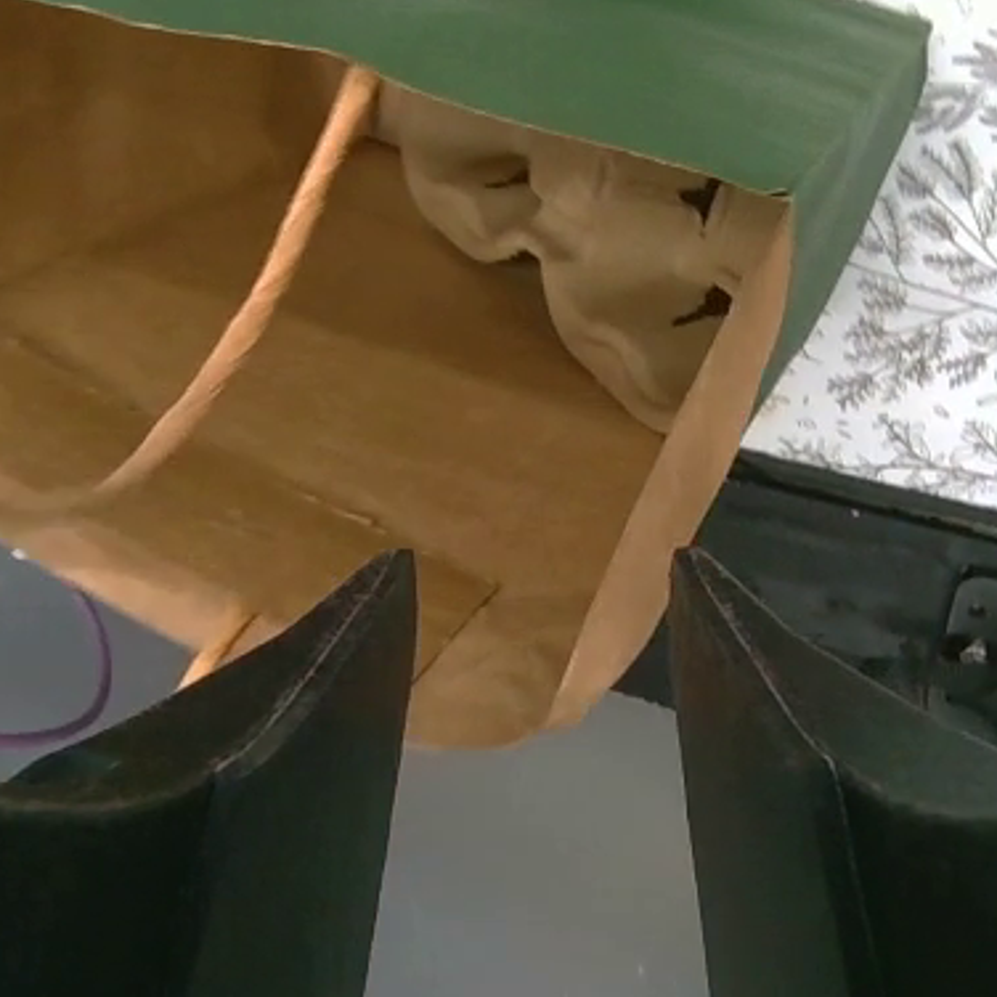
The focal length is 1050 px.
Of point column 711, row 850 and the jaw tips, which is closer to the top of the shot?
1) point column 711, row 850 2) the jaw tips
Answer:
2
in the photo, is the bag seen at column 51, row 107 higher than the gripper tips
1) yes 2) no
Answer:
1
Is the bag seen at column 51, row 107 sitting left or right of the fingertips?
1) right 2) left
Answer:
2
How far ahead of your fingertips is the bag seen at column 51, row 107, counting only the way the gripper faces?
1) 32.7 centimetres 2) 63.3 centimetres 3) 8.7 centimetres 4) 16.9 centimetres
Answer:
4
